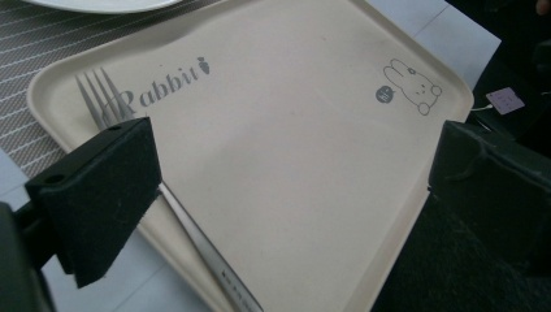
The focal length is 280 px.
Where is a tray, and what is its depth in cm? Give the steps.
Location: (293, 117)
Opposite edges: (172, 18), (395, 256)
Span in the image = sqrt((395 - 172)^2 + (256 - 18)^2) = 326 px
Physical span ≈ 27.7 cm
Distance = focal length * physical span / span in the image = 280 * 27.7 / 326 = 23.8 cm
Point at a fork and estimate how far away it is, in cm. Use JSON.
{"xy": [104, 98], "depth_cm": 20.6}
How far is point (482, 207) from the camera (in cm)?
7.0
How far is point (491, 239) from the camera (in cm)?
6.8
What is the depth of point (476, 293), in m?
0.202
